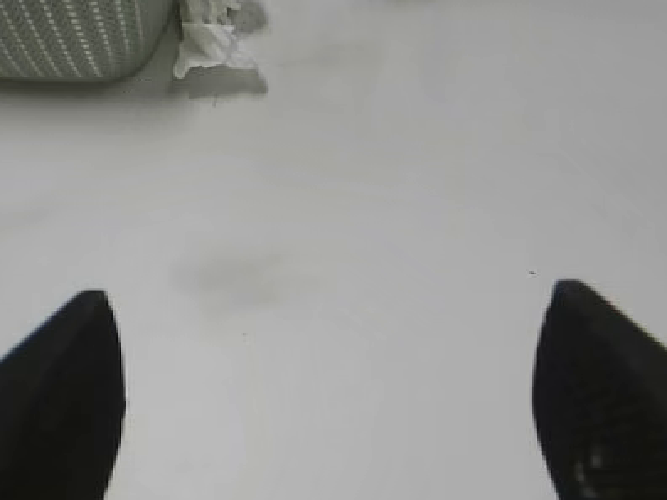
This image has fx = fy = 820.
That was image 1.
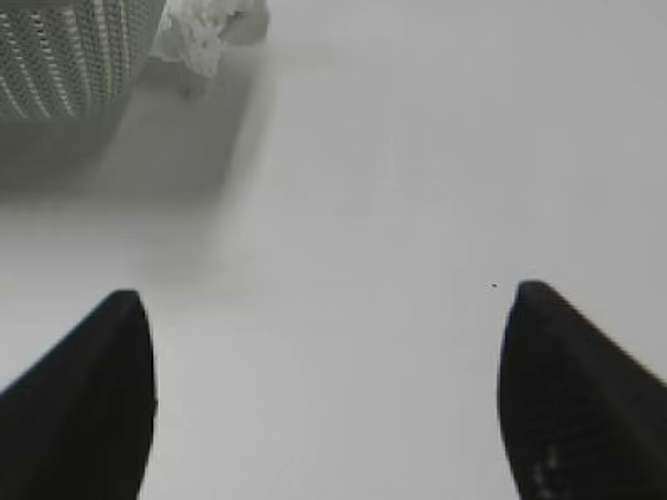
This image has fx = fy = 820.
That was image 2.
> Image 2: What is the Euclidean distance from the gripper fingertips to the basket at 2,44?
23.8 centimetres.
